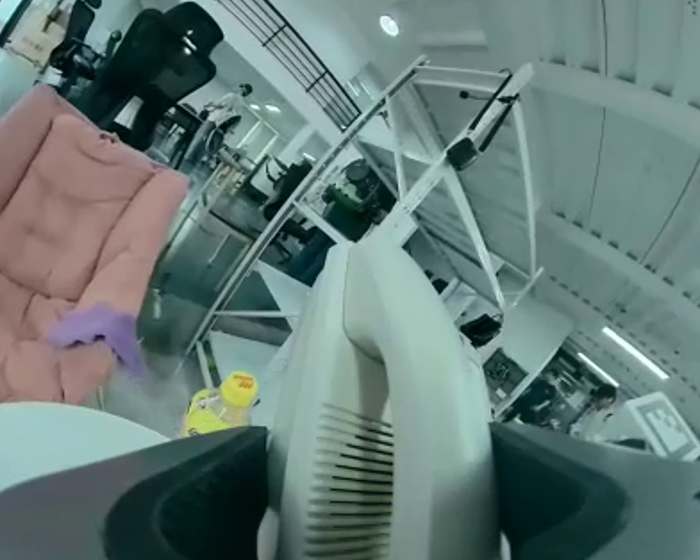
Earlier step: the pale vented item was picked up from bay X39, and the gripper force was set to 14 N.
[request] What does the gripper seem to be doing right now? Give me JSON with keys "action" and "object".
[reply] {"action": "holding", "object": "pale plastic item with a handle-like loop and slatted vents"}
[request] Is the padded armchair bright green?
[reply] No, the armchair is pinkish.
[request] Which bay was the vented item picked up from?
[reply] Bay X39
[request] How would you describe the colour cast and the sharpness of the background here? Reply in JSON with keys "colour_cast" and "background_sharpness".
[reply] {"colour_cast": "greenish", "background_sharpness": "somewhat soft"}
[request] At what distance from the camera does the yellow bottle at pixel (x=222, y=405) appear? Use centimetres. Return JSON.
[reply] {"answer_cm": 22}
